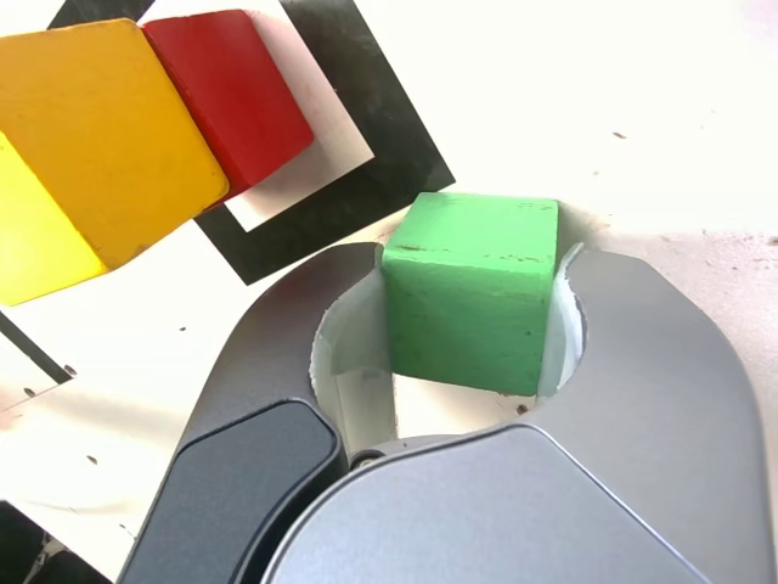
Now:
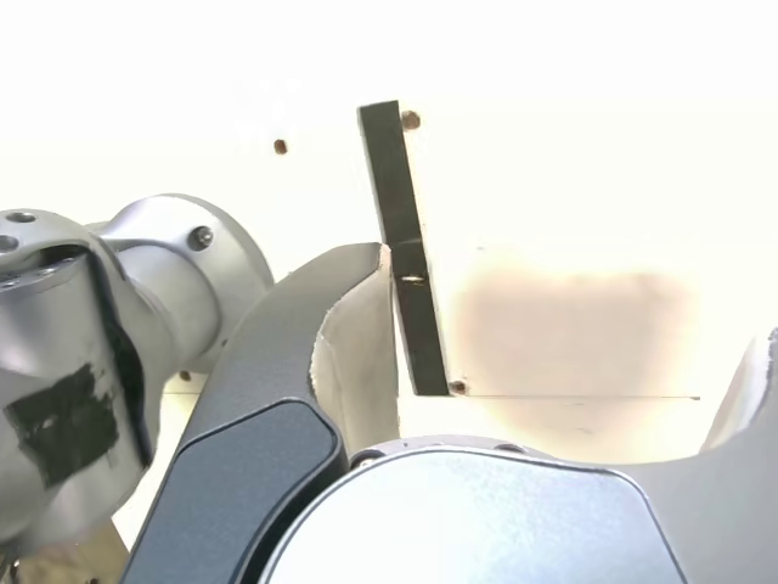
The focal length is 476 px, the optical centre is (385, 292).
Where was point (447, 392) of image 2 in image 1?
[69, 375]
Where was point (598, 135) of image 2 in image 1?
out of view
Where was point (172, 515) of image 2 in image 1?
on the gripper
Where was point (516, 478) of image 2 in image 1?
on the gripper
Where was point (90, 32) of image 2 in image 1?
out of view
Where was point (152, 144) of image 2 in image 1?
out of view
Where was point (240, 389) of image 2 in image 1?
on the gripper
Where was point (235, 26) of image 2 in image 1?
out of view
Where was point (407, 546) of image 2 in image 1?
out of view
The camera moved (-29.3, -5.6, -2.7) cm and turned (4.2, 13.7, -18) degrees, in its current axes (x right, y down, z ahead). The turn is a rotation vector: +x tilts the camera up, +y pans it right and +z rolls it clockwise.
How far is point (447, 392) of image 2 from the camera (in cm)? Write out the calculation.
Same point in image 1: (69, 375)
Lens distortion: small
Without the rotation = (69, 375) rotated by (-4.2, -13.7, 18) degrees = (-153, 287)
Parallax in x = -153 - 447 = -600 px
Pixels from centre = -153 - 385 = -538 px
Depth = (focal length * move right - pixels from centre * move ahead) / parallax = (476 * (-29.3) - (-538) * (-2.7)) / (-600) = (-13946.8 - 1452.6) / (-600) = -15399.4 / (-600) = 25.7 cm
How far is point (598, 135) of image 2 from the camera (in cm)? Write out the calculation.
Same point in image 1: out of view, so can't triangulate
Estimated depth ~ 18.7 cm
